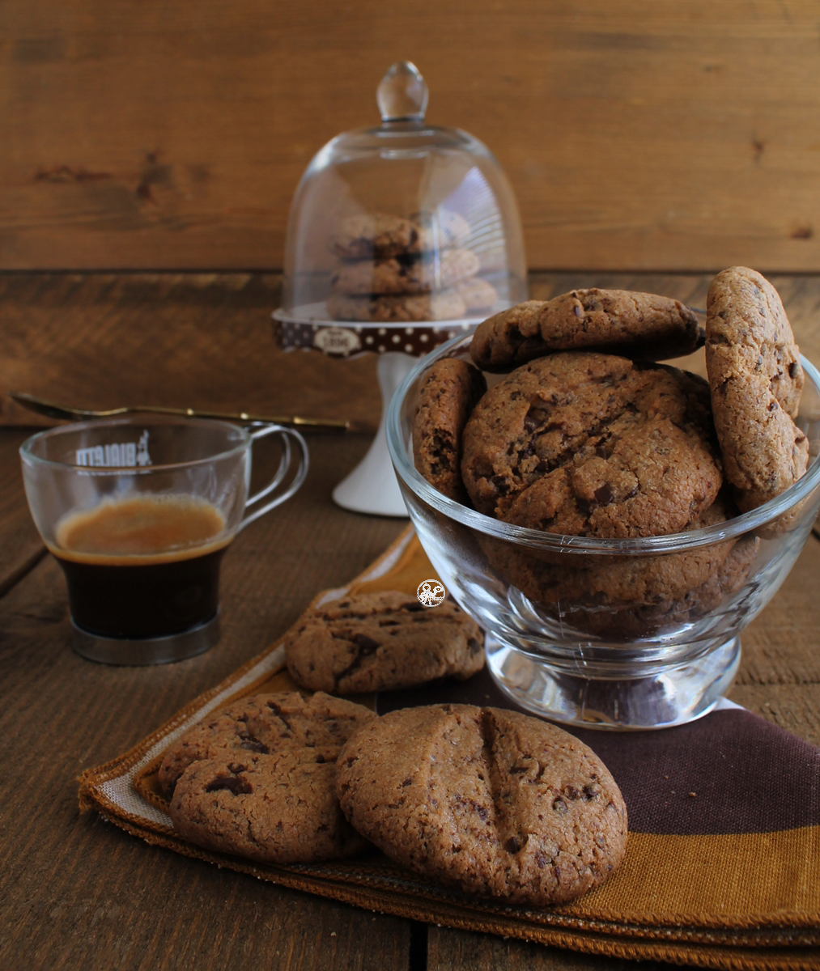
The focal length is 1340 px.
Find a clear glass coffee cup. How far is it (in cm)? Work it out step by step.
Location: (149, 524)
Endpoints: (73, 645), (214, 421)
Apparent size = √((214 − 73)² + (645 − 421)²) = 265 px
True size ≈ 8.3 cm
Distance from the camera = focal length × true size / apparent size = 1340 × 8.3 / 265 = 42.0 cm
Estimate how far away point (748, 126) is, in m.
0.615
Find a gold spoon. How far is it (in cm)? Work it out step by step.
Location: (184, 412)
Endpoints: (9, 394), (355, 429)
Apparent size = √((355 − 9)² + (429 − 394)²) = 348 px
True size ≈ 13.7 cm
Distance from the camera = focal length × true size / apparent size = 1340 × 13.7 / 348 = 52.8 cm
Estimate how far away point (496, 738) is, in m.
0.343
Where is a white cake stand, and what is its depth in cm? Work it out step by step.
Location: (389, 373)
Endpoints: (360, 324), (384, 515)
Apparent size = √((384 − 360)² + (515 − 324)²) = 193 px
True size ≈ 7.6 cm
Distance from the camera = focal length × true size / apparent size = 1340 × 7.6 / 193 = 52.8 cm
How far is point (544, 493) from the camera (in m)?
0.351
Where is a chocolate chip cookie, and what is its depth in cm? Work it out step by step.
Location: (484, 802)
Endpoints: (340, 757), (626, 843)
Apparent size = √((626 − 340)² + (843 − 757)²) = 299 px
True size ≈ 7.3 cm
Distance from the camera = focal length × true size / apparent size = 1340 × 7.3 / 299 = 32.7 cm
